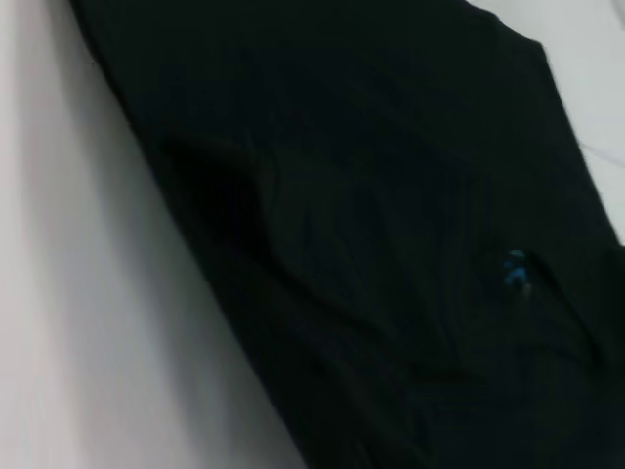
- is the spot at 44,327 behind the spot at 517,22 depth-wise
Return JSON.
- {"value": false}
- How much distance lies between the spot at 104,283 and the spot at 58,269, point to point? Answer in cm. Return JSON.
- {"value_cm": 1.6}
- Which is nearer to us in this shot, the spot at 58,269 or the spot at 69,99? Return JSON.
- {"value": "spot at 58,269"}
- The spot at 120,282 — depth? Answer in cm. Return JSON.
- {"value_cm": 21.7}
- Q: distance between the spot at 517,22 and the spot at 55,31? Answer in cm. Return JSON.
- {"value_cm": 48.5}
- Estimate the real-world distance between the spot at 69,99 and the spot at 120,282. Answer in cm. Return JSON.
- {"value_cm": 7.8}
